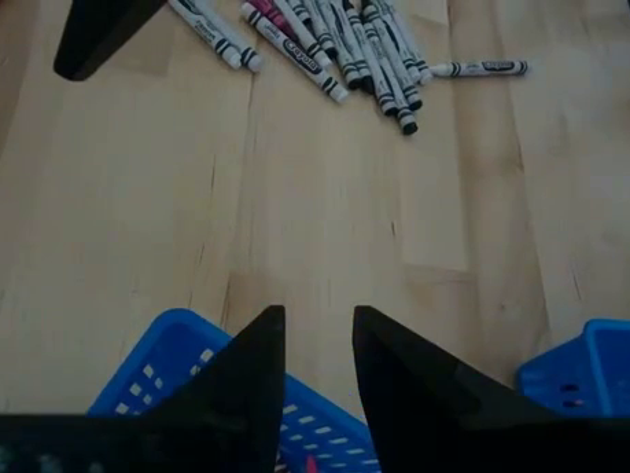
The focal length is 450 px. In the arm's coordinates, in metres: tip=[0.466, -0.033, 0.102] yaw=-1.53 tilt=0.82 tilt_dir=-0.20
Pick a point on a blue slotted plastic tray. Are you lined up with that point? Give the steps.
Blue slotted plastic tray: at (324, 433)
Spot straight below the gripper: (252, 389)
Gap right in the picture ≈ 0.019 m
Gap up in the picture ≈ -0.021 m
Picture right, in the arm's axes = (cos(yaw), sin(yaw)) = (cos(-1.53), sin(-1.53)) = (0.041, -0.999)
Picture up, in the arm's axes = (-sin(yaw), cos(yaw)) = (0.999, 0.041)
Move = gap right × picture right + gap up × picture up = 0.019 × (0.041, -0.999) + (-0.021) × (0.999, 0.041) = (-0.020, -0.020) m
Goal = tip + move = (0.466, -0.033) + (-0.020, -0.020) = (0.446, -0.053) m
Distance to move = √((-0.020)² + (-0.020)²) = 0.028 m
Lined up (within 0.02 m)? 0.028 ≥ 0.02, so no
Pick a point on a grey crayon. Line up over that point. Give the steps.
Grey crayon: at (250, 59)
Spot straight below the gripper: (252, 389)
Gap right in the picture ≈ -0.011 m
Gap up in the picture ≈ 0.179 m
Picture right, in the arm's axes = (cos(yaw), sin(yaw)) = (cos(-1.53), sin(-1.53)) = (0.041, -0.999)
Picture up, in the arm's axes = (-sin(yaw), cos(yaw)) = (0.999, 0.041)
Move = gap right × picture right + gap up × picture up = -0.011 × (0.041, -0.999) + 0.179 × (0.999, 0.041) = (0.178, 0.018) m
Goal = tip + move = (0.466, -0.033) + (0.178, 0.018) = (0.644, -0.015) m
Distance to move = √(0.178² + 0.018²) = 0.179 m
Already lined up (within 0.02 m)? 0.179 ≥ 0.02, so no
